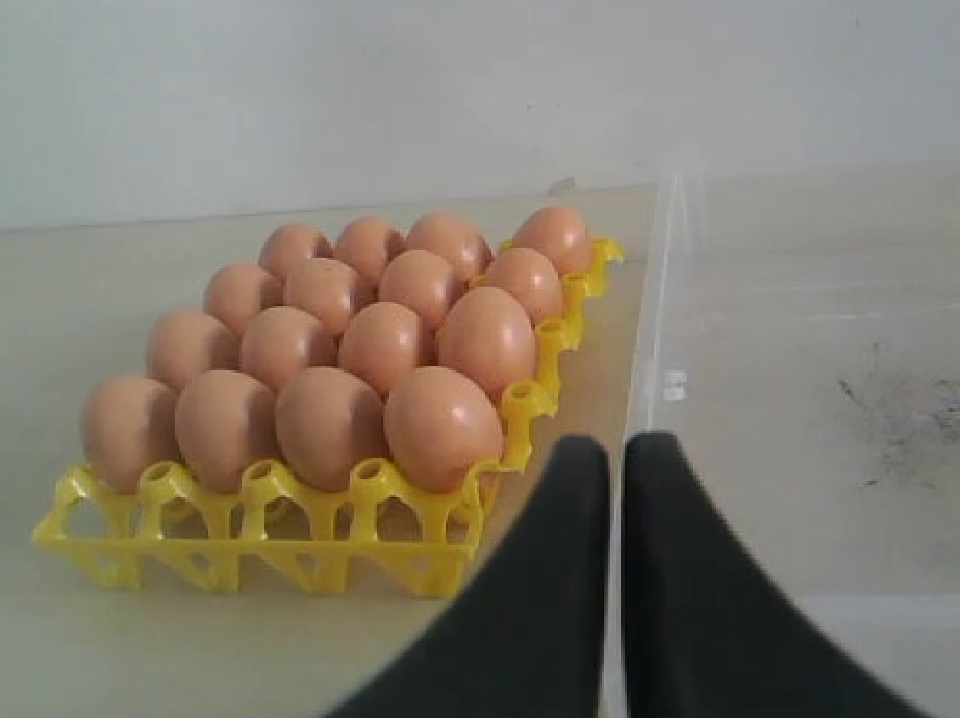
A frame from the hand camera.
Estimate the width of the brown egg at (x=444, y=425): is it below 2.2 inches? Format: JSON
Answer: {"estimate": true}
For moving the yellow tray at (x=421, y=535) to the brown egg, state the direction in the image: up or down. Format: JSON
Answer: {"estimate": "up"}
